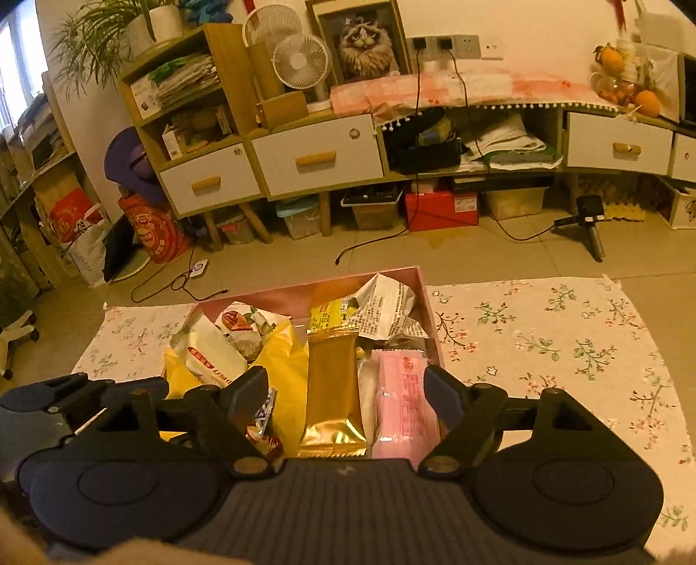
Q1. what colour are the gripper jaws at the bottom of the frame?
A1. The gripper jaws are black.

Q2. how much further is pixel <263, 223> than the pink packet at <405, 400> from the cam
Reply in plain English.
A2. Pixel <263, 223> is 0.96 m farther back.

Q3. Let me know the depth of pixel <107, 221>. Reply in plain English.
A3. Roughly 1.29 m.

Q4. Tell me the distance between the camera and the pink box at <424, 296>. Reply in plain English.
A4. It's roughly 0.28 m from the lens.

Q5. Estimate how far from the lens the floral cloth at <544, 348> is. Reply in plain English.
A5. About 0.25 m from the camera.

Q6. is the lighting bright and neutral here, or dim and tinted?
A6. It's fairly dim with a warm, yellowish tint.

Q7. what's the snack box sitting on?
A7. a floral-patterned cloth

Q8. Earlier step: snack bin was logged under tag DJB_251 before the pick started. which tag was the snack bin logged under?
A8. DJB_251

